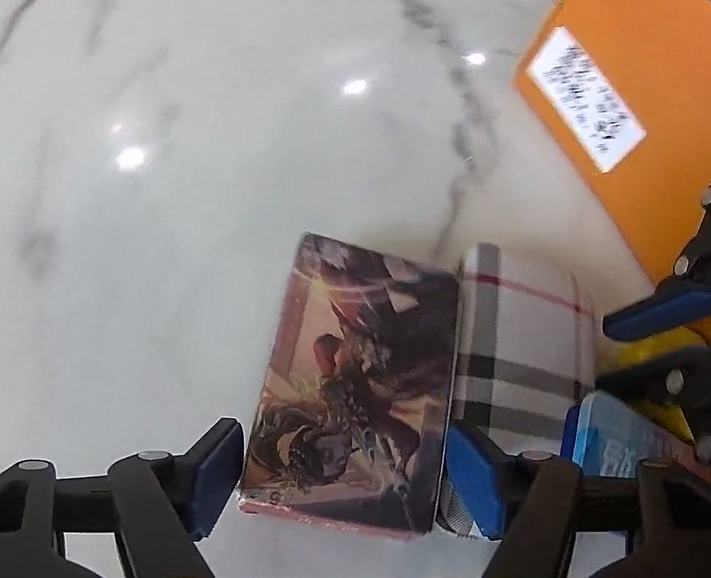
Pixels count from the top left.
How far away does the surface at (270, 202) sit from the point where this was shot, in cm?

That's 21.2 centimeters.

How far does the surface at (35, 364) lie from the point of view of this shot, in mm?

The surface at (35, 364) sits about 163 millimeters away.

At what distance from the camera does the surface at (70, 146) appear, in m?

Approximately 0.201 meters.

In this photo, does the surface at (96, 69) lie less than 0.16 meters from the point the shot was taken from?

No.

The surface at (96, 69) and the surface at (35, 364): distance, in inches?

Roughly 5.5 inches.

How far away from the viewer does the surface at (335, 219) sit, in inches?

Maybe 8.5 inches.

